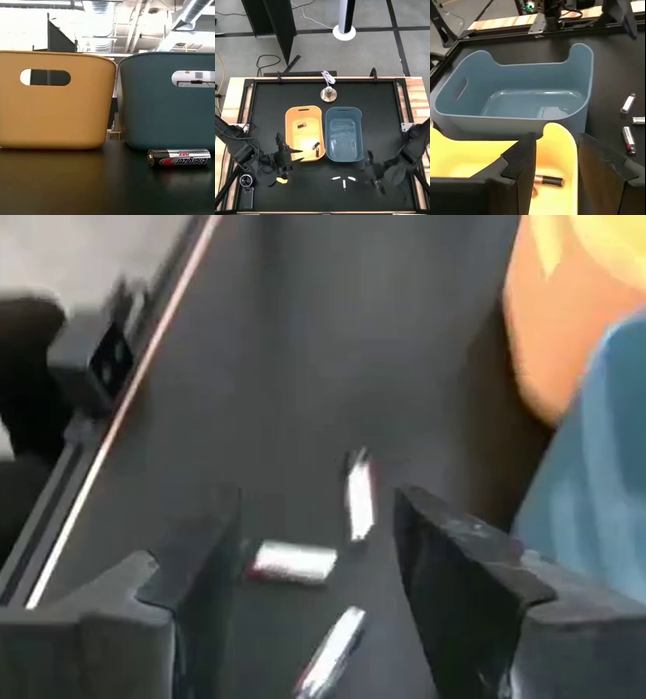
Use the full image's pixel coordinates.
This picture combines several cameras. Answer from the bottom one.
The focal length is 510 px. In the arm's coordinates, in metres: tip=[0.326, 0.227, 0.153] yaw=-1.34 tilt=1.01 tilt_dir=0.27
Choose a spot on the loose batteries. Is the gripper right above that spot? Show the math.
Loose batteries: pixel (293, 562)
Going straight down, the gripper lands at: (304, 665)
Gap right in the picture ≈ -0.003 m
Gap up in the picture ≈ 0.048 m
Picture right, in the arm's axes = (cos(yaw), sin(yaw)) = (cos(-1.34), sin(-1.34)) = (0.229, -0.973)
Picture up, in the arm's axes = (-sin(yaw), cos(yaw)) = (0.973, 0.229)
Move = gap right × picture right + gap up × picture up = -0.003 × (0.229, -0.973) + 0.048 × (0.973, 0.229) = (0.046, 0.014) m
Target = tip + move = (0.326, 0.227) + (0.046, 0.014) = (0.372, 0.241) m
Distance to move = √(0.046² + 0.014²) = 0.048 m
Lined up (within 0.02 m)? 0.048 ≥ 0.02, so no
